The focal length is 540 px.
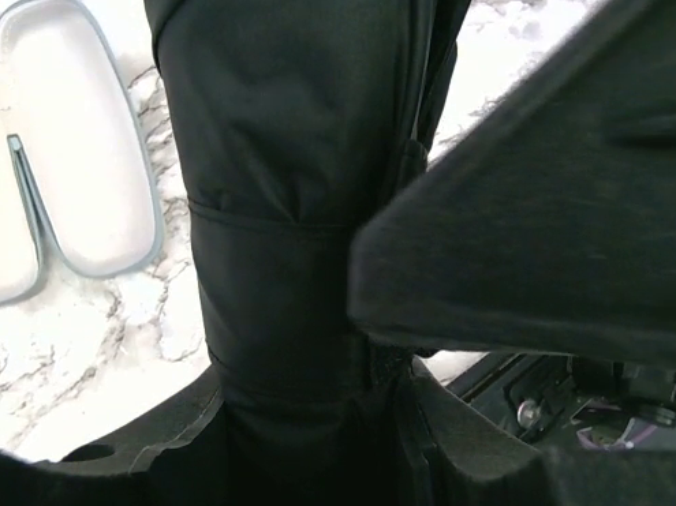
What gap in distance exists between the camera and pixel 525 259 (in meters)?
0.06

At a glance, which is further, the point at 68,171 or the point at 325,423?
the point at 68,171

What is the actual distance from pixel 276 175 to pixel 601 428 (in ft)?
1.92

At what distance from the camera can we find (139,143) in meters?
0.40

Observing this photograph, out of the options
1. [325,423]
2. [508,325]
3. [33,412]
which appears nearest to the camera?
[508,325]

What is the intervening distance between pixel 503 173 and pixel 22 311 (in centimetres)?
38.1

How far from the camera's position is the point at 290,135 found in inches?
2.96

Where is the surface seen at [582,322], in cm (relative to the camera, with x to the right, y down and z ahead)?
(2.8, 0.8, 6.0)

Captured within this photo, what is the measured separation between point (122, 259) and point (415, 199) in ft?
1.18

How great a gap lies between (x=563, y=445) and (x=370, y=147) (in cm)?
54.6

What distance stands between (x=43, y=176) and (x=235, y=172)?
1.112 ft

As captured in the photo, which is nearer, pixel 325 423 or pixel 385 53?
pixel 385 53

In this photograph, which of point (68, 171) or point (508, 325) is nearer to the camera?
point (508, 325)

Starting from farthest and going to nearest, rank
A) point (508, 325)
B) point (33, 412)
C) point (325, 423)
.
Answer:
1. point (33, 412)
2. point (325, 423)
3. point (508, 325)

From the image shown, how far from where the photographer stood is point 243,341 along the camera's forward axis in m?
0.09

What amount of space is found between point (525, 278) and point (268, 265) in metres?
0.04

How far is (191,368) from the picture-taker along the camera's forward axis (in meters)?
0.40

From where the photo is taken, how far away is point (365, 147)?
7.7 cm

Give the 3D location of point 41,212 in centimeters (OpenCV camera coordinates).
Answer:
(-19.7, -2.7, 36.1)

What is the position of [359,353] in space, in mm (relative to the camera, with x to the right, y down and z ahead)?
(4, 17, 89)

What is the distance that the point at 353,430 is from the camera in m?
0.10

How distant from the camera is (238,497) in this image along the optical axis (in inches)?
3.71

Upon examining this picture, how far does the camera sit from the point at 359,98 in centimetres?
7.3
